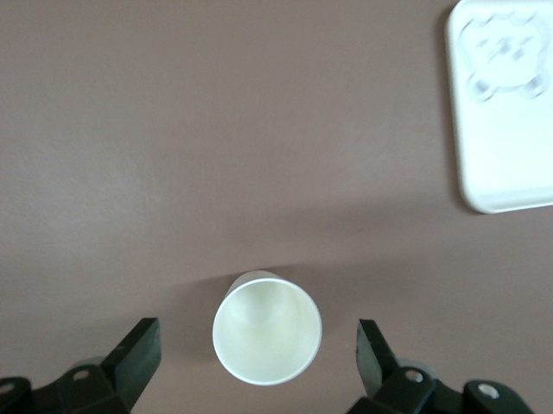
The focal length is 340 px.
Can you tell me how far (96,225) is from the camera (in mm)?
293

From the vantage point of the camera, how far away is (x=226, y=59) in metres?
0.31

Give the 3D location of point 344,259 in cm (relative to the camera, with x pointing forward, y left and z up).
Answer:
(32.8, -6.4, -4.7)

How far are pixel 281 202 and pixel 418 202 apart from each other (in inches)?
5.56

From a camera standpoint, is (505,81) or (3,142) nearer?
(3,142)

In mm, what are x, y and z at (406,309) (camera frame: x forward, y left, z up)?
(338, -129, -100)

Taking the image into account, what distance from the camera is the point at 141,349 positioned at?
131 mm

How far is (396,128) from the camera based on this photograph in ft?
1.10

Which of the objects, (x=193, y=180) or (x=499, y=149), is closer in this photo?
(x=193, y=180)

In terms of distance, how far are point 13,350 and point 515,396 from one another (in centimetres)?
35.7

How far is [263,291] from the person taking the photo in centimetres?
31.4

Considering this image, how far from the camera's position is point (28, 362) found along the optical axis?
28.6cm

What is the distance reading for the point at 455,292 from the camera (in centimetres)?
34.6

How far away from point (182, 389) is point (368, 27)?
15.36 inches

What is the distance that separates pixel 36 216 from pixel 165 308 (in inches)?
5.34

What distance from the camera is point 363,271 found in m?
0.33

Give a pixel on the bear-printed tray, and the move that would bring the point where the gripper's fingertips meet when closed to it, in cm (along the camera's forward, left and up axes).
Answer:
[505, 113], offset (18.7, -25.0, 16.6)
